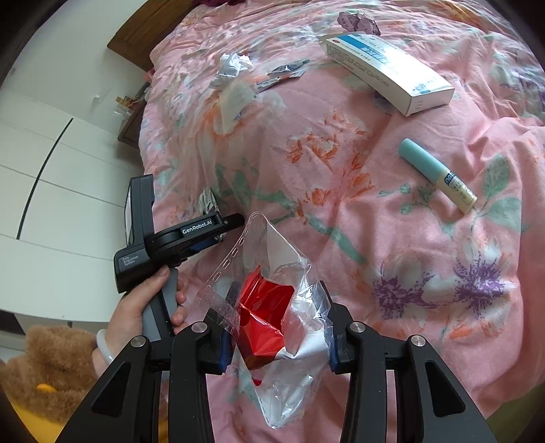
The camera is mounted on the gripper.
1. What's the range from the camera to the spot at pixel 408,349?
Close to 0.061 m.
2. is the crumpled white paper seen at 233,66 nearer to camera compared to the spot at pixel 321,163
No
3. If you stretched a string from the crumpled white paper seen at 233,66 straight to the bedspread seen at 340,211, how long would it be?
0.247 m
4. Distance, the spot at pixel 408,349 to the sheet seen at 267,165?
Close to 0.173 m.
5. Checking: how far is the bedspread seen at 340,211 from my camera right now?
Roughly 0.157 m.
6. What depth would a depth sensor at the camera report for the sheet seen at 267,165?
Approximately 0.183 m.
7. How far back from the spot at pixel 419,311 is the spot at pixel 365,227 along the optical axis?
It's 0.036 m deeper.
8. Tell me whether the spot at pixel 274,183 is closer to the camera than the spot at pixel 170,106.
Yes
